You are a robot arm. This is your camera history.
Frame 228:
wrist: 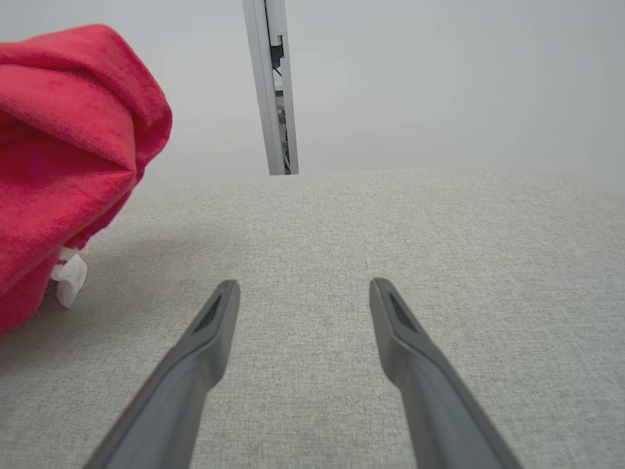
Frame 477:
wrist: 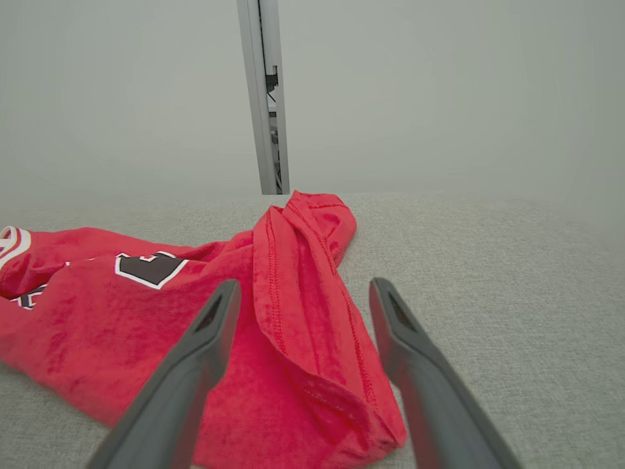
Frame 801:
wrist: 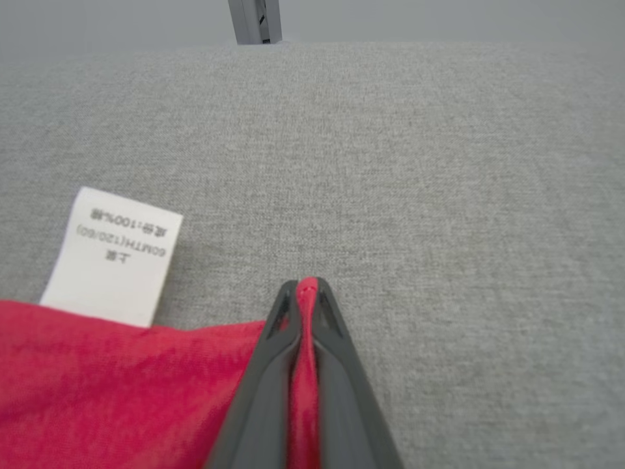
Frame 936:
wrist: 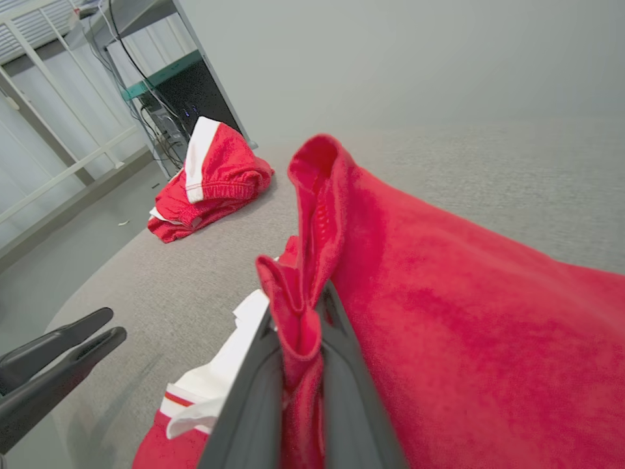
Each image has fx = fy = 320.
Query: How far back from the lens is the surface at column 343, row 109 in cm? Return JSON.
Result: {"value_cm": 73.3}
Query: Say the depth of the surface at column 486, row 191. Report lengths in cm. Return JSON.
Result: {"value_cm": 25.5}
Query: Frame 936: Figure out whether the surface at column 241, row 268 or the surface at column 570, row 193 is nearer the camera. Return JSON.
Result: {"value": "surface at column 570, row 193"}
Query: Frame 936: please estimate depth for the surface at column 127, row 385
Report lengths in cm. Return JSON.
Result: {"value_cm": 24.0}
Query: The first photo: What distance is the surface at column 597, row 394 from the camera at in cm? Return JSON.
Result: {"value_cm": 16.4}
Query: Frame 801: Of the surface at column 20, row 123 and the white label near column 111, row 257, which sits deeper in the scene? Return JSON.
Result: {"value": "surface at column 20, row 123"}
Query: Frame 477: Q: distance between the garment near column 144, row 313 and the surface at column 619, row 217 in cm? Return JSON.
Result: {"value_cm": 99.6}
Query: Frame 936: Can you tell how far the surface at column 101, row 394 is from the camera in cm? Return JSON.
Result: {"value_cm": 24.4}
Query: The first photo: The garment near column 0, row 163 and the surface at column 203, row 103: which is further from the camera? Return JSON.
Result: {"value": "surface at column 203, row 103"}
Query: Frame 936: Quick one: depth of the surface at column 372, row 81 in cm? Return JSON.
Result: {"value_cm": 64.9}
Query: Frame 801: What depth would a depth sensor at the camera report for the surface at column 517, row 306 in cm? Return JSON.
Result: {"value_cm": 9.6}
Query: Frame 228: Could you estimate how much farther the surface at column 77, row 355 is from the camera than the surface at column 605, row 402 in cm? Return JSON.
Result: {"value_cm": 2.5}
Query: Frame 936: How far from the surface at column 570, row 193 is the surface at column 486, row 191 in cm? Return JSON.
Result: {"value_cm": 5.3}
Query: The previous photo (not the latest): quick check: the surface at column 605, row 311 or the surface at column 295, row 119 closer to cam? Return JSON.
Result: {"value": "surface at column 605, row 311"}
